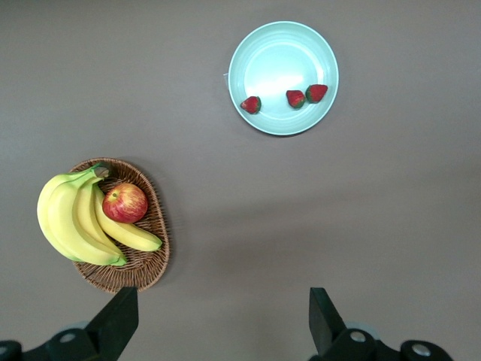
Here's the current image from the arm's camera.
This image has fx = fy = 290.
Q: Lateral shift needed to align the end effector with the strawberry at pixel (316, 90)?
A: right: 141 mm
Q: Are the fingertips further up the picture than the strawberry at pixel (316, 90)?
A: no
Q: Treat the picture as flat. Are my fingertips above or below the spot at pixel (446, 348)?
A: above
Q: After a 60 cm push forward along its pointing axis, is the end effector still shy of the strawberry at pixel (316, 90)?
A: no
